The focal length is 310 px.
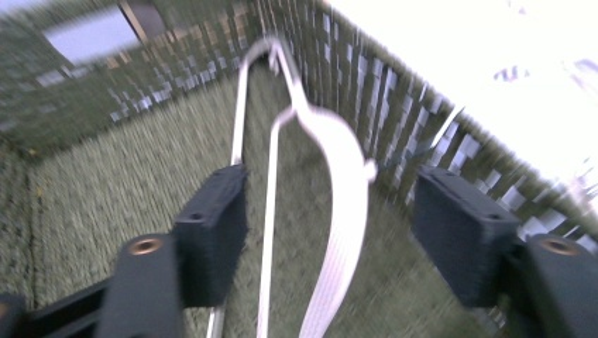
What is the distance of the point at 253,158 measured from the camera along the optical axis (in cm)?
26.6

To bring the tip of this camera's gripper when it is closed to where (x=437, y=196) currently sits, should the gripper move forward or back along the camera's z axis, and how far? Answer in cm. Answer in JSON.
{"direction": "back", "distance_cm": 2.7}

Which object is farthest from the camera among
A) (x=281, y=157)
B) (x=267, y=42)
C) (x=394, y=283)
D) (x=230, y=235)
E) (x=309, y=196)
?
(x=267, y=42)

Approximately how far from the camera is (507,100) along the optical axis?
28.3 cm

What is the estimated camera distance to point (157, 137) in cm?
28.6

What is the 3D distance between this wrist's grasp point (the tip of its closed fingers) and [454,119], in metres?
0.067

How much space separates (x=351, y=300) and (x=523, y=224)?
11.5 cm

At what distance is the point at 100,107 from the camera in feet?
0.922

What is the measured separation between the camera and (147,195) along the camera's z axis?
9.99 inches

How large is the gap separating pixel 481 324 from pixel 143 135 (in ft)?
1.005

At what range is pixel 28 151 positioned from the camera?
0.275 m

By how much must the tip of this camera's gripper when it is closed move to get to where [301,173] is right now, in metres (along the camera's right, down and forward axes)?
(-0.008, -0.003, 0.140)

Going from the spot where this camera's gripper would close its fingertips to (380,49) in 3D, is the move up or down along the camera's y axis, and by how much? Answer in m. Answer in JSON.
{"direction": "up", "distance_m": 0.069}

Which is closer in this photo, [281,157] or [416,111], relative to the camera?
[416,111]

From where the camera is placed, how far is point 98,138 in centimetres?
29.1

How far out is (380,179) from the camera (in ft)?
0.750

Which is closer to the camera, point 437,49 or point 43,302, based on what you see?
point 43,302

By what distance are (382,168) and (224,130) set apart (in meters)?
0.149

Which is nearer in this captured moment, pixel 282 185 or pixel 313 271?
pixel 313 271

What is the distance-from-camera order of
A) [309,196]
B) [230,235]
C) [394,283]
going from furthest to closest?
[309,196] > [394,283] > [230,235]

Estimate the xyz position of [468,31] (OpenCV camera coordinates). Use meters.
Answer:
(0.190, -0.155, 0.341)

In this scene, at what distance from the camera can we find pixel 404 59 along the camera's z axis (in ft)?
0.490

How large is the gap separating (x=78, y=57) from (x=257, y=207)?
18.8cm

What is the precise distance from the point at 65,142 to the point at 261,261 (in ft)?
0.737

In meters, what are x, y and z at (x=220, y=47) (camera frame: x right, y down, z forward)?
(-0.078, -0.121, 0.302)

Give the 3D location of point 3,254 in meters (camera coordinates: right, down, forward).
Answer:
(-0.198, 0.057, 0.203)

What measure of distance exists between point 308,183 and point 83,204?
0.188 m
